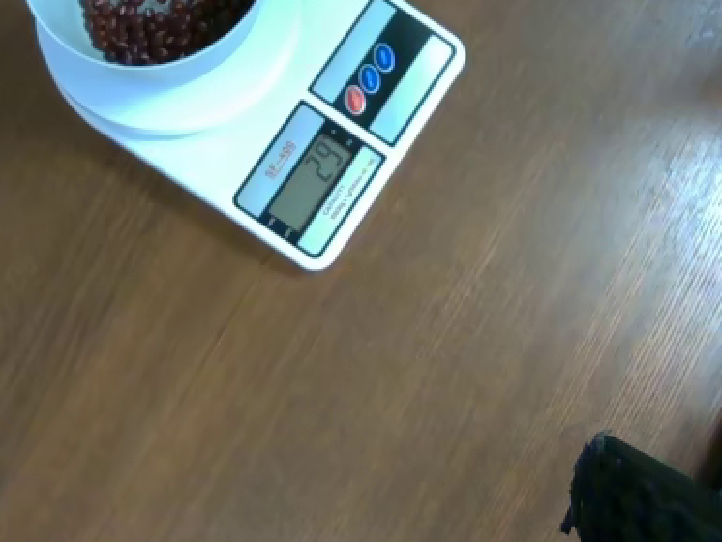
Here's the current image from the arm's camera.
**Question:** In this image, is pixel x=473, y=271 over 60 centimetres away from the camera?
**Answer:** No

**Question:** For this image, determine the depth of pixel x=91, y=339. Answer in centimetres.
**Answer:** Roughly 33.3 centimetres

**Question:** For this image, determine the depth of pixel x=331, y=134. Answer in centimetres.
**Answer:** Roughly 33.5 centimetres

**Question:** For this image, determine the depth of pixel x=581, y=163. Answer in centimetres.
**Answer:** Roughly 36.1 centimetres

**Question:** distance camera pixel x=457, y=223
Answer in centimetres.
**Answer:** Roughly 35.3 centimetres

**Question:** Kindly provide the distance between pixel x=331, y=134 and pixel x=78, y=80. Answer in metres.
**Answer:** Roughly 0.135 metres

